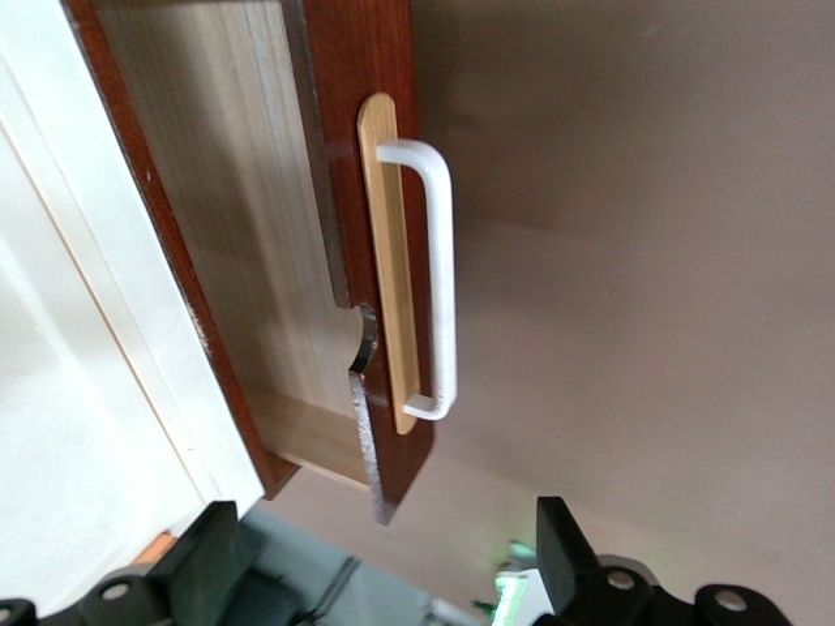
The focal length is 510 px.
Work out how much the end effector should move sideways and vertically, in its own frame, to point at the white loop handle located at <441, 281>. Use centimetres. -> Move 2.3 centimetres right and 5.5 centimetres up.
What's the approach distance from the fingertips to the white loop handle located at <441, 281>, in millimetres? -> 113 millimetres along the approach axis.
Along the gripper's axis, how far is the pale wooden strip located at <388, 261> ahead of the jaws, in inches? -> 4.3 inches from the fingertips.
